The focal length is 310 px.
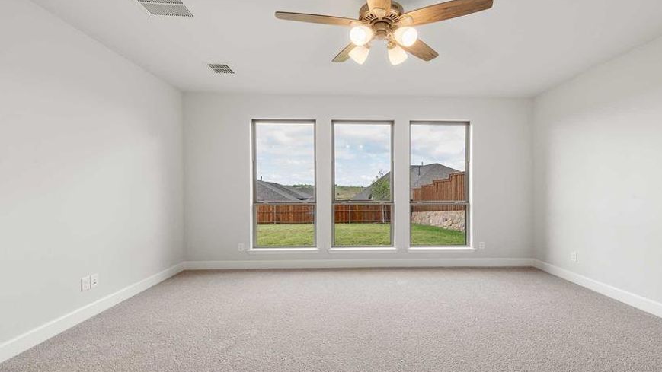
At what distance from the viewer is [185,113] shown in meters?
4.72

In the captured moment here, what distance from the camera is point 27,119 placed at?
100 inches

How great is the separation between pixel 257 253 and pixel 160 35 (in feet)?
9.45

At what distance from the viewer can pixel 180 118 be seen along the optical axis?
15.3 feet

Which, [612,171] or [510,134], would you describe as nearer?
[612,171]

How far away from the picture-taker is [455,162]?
15.7 ft

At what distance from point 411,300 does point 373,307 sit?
1.48 feet

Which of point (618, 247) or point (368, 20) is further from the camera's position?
point (618, 247)

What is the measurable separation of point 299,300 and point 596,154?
3718 mm

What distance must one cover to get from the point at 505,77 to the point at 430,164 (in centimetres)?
159

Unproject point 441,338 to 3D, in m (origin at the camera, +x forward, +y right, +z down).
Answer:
(2.29, 0.86, 1.18)

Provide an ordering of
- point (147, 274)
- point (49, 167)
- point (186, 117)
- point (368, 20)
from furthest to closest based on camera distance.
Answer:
point (186, 117) > point (147, 274) > point (49, 167) > point (368, 20)

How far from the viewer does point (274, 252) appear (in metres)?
4.59

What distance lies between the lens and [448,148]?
189 inches

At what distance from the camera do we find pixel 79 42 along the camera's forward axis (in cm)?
300

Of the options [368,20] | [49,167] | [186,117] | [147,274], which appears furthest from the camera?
[186,117]

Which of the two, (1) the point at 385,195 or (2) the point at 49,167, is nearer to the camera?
(2) the point at 49,167

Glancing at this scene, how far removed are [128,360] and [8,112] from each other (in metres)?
1.92

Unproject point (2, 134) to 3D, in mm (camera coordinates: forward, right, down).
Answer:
(2369, -2242, -349)

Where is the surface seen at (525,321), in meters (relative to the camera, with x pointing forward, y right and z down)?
(2.54, 1.70, 1.18)

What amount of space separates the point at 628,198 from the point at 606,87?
1.25 metres

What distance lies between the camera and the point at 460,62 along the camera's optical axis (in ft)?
11.0

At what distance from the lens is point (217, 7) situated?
254 cm
